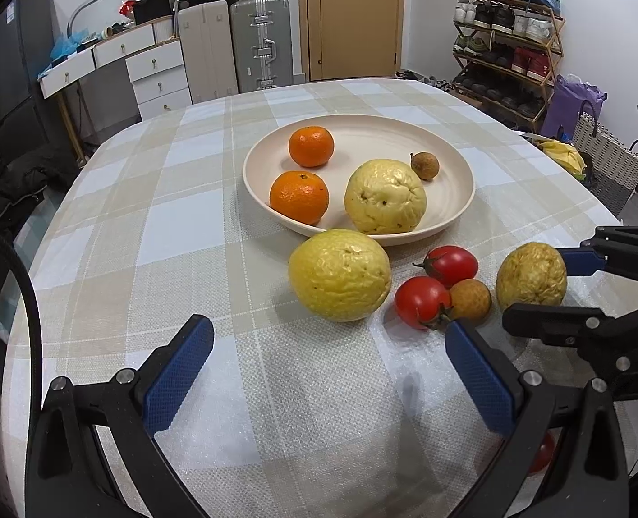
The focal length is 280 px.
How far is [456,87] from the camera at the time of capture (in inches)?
67.15

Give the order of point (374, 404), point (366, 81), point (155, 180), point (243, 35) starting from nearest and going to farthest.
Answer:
point (374, 404), point (155, 180), point (366, 81), point (243, 35)

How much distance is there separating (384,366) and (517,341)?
9.6 cm

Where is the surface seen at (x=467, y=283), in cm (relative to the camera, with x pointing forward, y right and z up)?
(15.5, 9.2, -1.7)

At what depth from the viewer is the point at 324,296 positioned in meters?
0.148

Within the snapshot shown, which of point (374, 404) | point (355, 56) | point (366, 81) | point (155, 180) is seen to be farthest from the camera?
point (355, 56)

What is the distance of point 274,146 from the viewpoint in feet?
0.974

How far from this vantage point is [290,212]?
0.207m

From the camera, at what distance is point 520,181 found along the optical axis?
0.236m

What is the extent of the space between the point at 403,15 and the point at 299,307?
348.2 cm

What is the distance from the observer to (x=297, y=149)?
0.269 m

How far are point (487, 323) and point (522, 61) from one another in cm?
190.1

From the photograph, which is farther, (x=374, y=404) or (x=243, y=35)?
(x=243, y=35)

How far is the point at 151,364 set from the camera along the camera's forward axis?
0.251 ft

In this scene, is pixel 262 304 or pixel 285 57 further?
pixel 285 57

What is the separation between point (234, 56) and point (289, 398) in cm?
197.9

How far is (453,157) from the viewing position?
24.8 cm

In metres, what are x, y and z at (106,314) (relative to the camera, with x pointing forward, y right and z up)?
(0.174, -0.173, -0.049)

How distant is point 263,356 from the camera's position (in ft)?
0.521

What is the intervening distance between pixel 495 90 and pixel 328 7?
70.48 inches

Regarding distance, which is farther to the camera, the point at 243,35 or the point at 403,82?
the point at 243,35

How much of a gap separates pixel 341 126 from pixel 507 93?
73.89 inches

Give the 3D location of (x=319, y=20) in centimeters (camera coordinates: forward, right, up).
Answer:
(194.5, -2.4, 230.3)
